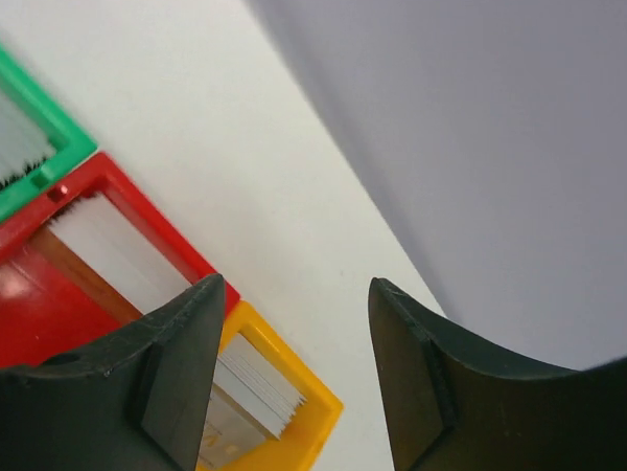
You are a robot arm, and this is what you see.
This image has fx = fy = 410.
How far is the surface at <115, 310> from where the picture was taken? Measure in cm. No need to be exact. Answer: 27 centimeters
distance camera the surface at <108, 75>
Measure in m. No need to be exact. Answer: 0.29 meters
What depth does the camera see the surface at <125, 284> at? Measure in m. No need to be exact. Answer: 0.24 meters
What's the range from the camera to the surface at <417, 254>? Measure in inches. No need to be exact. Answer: 20 inches
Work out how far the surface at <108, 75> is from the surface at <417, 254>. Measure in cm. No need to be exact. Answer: 37 centimeters
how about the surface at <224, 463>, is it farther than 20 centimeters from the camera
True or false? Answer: true
